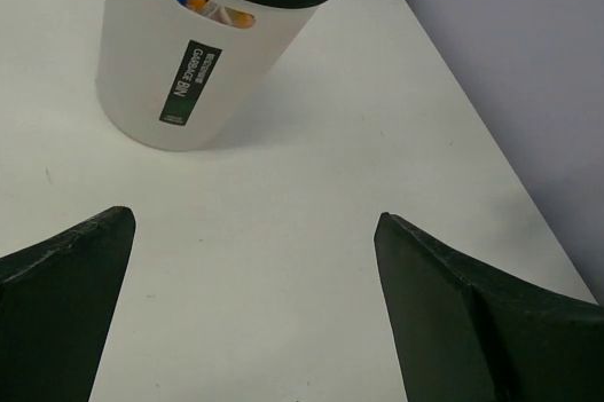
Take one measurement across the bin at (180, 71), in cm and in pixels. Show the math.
Actual size ≈ 17.1 cm
Edges: (105, 14), (297, 33)
Apparent size = sqrt((297 - 105)^2 + (33 - 14)^2) = 193 px
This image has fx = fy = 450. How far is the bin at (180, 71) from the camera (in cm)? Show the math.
Distance = focal length * actual size / apparent size = 450 * 17.1 / 193 = 39.9 cm
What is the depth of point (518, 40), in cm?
79.3
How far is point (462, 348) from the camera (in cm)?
8.3
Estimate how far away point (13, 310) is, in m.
0.08
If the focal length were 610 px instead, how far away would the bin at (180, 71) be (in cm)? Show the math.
Distance = focal length * actual size / apparent size = 610 * 17.1 / 193 = 54.0 cm
